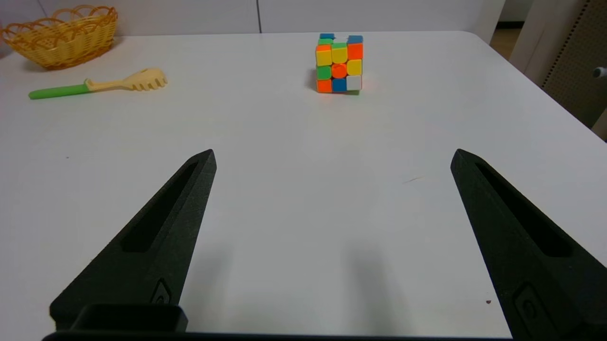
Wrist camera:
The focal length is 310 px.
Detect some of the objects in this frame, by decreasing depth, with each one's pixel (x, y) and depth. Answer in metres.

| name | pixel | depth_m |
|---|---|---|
| yellow wicker basket | [80, 34] | 0.471 |
| rubik's cube | [339, 60] | 0.371 |

